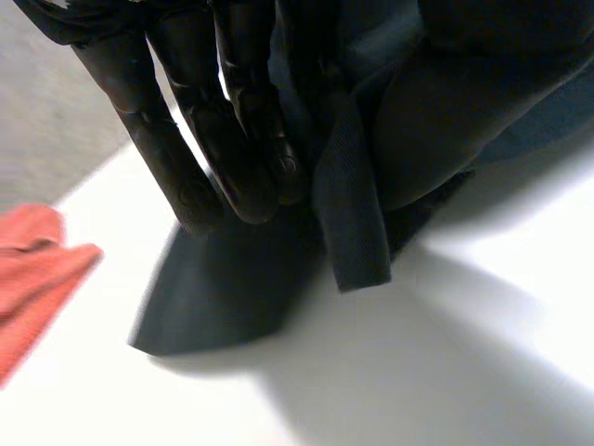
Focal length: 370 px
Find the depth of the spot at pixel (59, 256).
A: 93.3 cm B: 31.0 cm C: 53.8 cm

B: 31.0 cm

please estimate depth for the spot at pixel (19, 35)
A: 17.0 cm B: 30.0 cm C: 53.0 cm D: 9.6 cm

C: 53.0 cm

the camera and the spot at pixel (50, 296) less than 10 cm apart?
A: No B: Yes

A: No

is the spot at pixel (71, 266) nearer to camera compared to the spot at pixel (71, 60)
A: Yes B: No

A: Yes

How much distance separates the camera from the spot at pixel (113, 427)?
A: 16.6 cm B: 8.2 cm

A: 16.6 cm

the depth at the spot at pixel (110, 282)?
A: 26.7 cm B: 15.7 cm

A: 26.7 cm

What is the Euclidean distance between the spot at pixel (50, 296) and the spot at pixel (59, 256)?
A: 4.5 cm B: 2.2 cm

A: 4.5 cm

